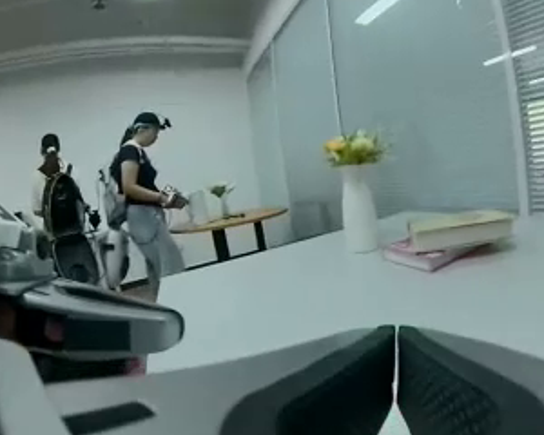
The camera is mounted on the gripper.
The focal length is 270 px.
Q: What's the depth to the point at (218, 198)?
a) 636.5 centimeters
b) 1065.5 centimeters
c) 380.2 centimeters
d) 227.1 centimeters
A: d)
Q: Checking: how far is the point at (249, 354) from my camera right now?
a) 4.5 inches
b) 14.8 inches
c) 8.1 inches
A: b)
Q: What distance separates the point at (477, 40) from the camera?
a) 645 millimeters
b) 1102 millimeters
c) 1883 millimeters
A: a)
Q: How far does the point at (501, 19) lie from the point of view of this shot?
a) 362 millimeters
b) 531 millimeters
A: b)
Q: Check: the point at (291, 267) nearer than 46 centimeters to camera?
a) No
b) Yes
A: a)
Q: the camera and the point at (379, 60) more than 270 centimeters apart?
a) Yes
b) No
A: b)
